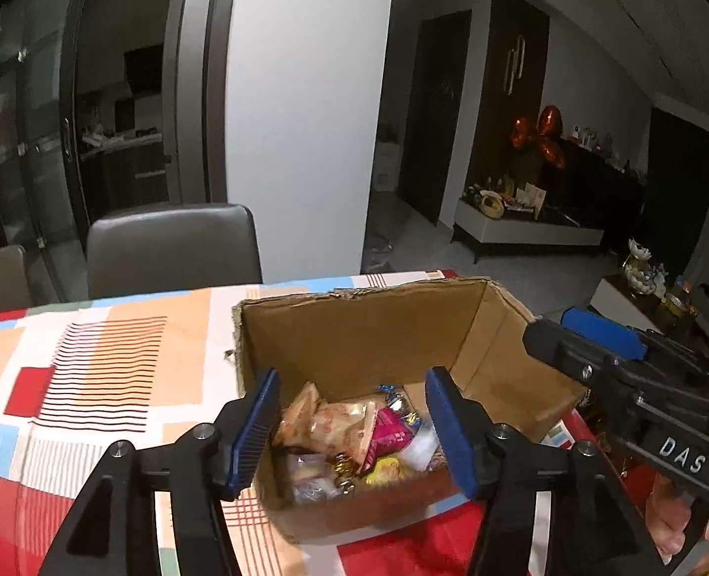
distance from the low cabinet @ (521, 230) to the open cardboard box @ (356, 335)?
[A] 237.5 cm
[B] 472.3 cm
[A]

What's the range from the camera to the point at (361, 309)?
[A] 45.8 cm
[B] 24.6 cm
[B]

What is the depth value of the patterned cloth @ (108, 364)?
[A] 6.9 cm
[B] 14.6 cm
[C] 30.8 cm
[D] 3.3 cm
[C]

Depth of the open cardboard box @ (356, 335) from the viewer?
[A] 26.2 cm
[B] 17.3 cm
[A]

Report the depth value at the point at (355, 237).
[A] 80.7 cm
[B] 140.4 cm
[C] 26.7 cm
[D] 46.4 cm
[B]

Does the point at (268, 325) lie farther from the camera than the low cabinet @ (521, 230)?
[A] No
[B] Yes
[A]

